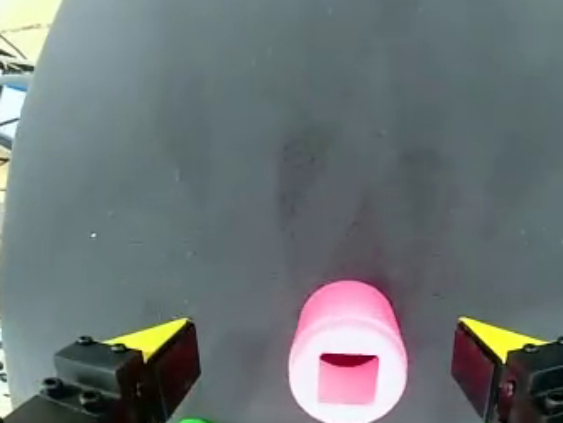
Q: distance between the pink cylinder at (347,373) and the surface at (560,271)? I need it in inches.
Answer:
~4.3 inches
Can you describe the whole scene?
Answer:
A gripper with two dark jaws, each with a yellow triangular part, is open above a dark grey surface. Between the jaws is a pink cylindrical object with a square hole in its end. A bit of something bright green shows at the bottom edge, and some clutter is visible at the far left.
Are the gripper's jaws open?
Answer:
Yes, they are open.
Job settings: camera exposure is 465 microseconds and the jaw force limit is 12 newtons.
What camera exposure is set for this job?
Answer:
The camera exposure is set to 465 microseconds.
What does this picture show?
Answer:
It shows an open gripper over a dark surface, with a pink cylindrical object between its jaws.
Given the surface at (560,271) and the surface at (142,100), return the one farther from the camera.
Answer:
the surface at (142,100)
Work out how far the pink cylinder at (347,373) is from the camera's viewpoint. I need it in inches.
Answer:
~3.6 inches
